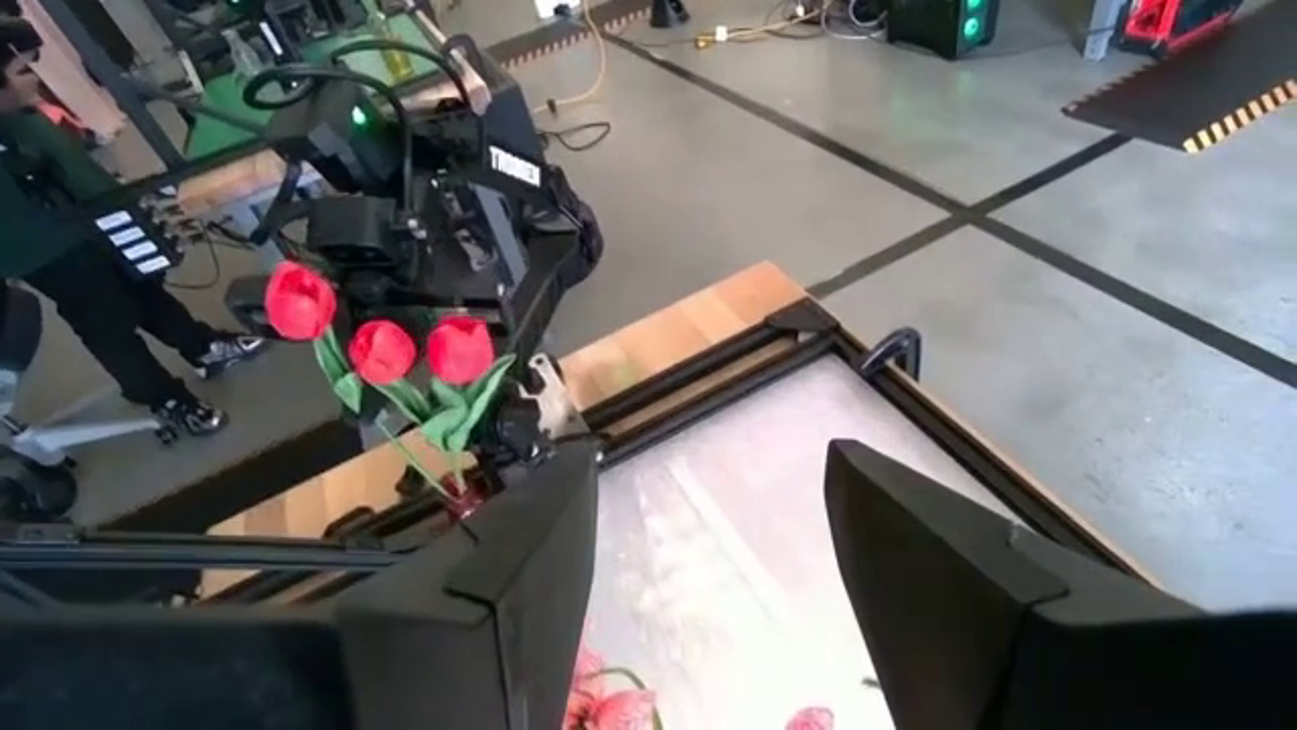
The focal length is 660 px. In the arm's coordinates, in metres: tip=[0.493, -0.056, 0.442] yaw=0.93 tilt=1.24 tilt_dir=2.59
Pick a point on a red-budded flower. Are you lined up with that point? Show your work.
Red-budded flower: pixel (298, 293)
Where the gripper would land if it went straight down: below the image
Gap right in the image ≈ -0.223 m
Gap up in the image ≈ 0.224 m
Image right, in the arm's axes = (cos(yaw), sin(yaw)) = (cos(0.93), sin(0.93)) = (0.598, 0.802)
Image up, in the arm's axes = (-sin(yaw), cos(yaw)) = (-0.802, 0.598)
Move = gap right * image right + gap up * image up = -0.223 * (0.598, 0.802) + 0.224 * (-0.802, 0.598) = (-0.313, -0.045) m
New position = tip + move = (0.493, -0.056) + (-0.313, -0.045) = (0.180, -0.101) m
Length of the move = sqrt((-0.313)^2 + (-0.045)^2) = 0.316 m
Lined up (within 0.02 m)? 0.316 >= 0.02, so no
